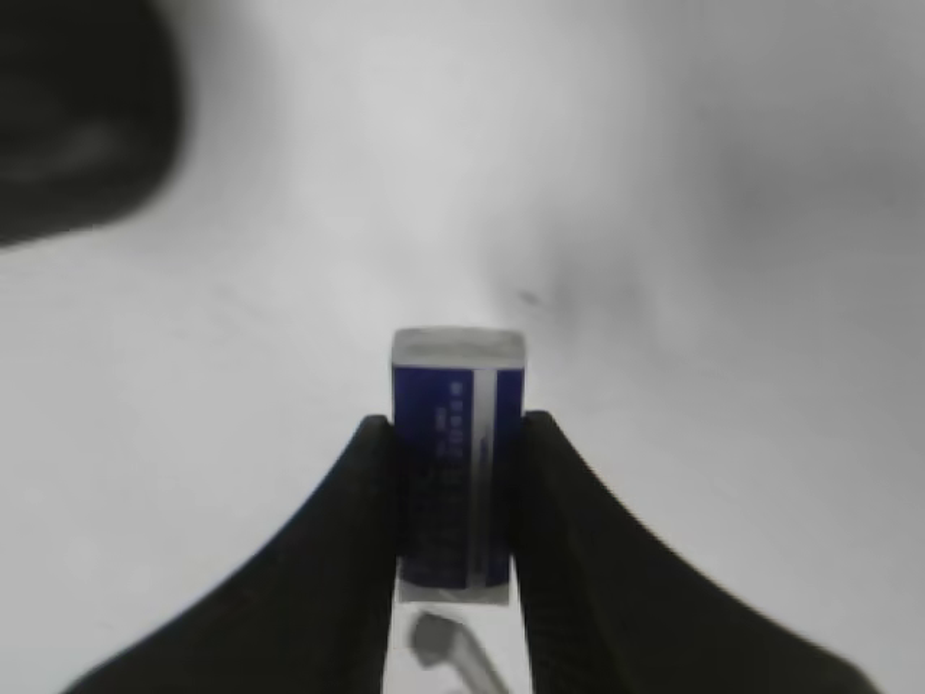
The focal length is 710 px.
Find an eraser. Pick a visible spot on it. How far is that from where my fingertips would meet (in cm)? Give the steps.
Where the fingertips would meet: pixel (459, 469), depth ≈ 12.1 cm
Eraser: pixel (458, 479), depth ≈ 10.7 cm
Forward = object depth − fingertip depth = 10.7 − 12.1 = -1.4 cm
Right of the fingertips ≈ 0.0 cm
Down from the fingertips ≈ -0.2 cm
Distance = √(forward² + right² + down²) = √((-1.4)² + 0.0² + (-0.2)²) = 1.4 cm
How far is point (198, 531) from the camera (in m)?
0.20
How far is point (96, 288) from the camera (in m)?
0.18
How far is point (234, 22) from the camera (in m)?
0.15
